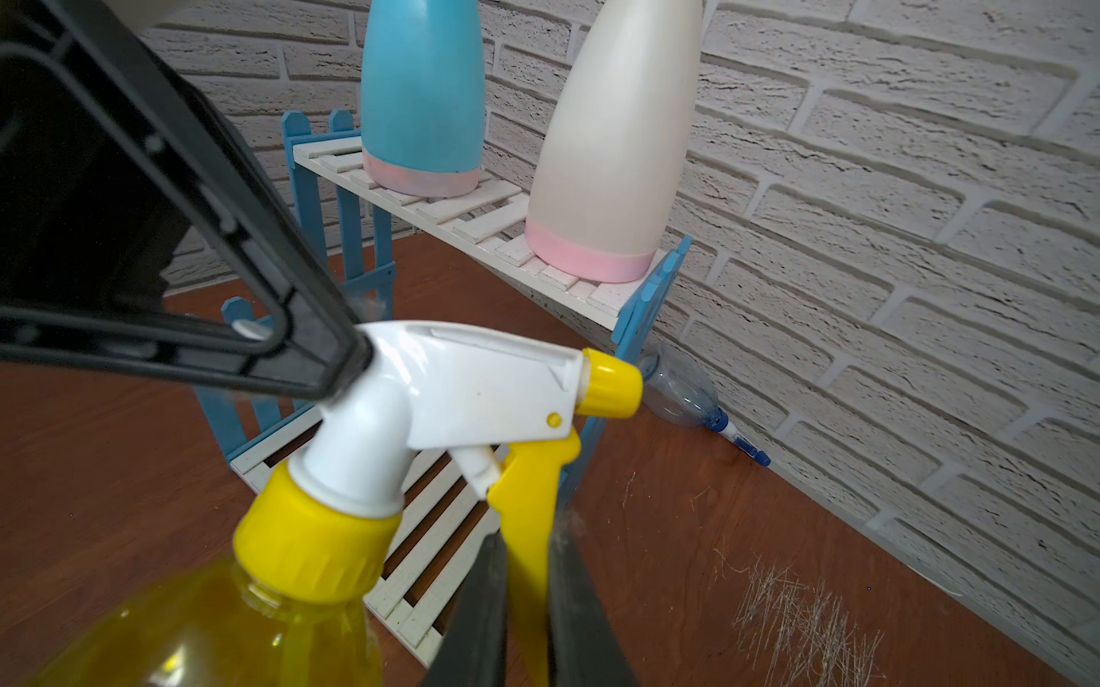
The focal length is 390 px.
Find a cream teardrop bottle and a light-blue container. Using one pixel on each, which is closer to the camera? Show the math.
Cream teardrop bottle: pixel (605, 184), depth ≈ 20.5 cm
Light-blue container: pixel (421, 46), depth ≈ 22.8 cm
Compare the depths: 20.5 < 22.8
Answer: cream teardrop bottle
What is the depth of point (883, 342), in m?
0.437
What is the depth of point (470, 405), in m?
0.096
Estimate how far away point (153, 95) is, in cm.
7.0
